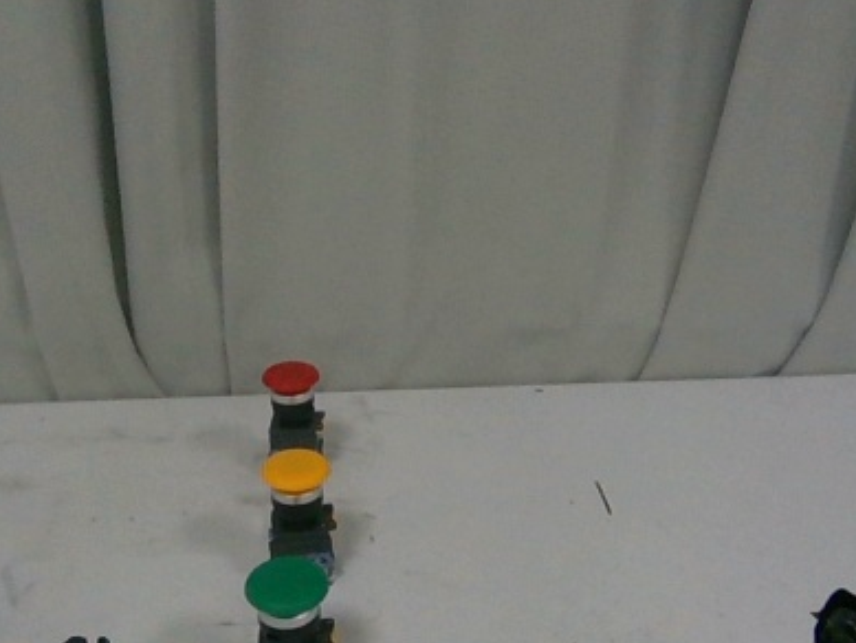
Input: distance camera the green button seen at (289, 586)
[m] Number only.
Output: 0.397
Input: Determine whether the green button seen at (289, 586) is narrower than 0.07 metres. True or false?
Output: true
Input: Which one's further back, the yellow button seen at (293, 472) or the red-capped button seen at (293, 377)?
Output: red-capped button
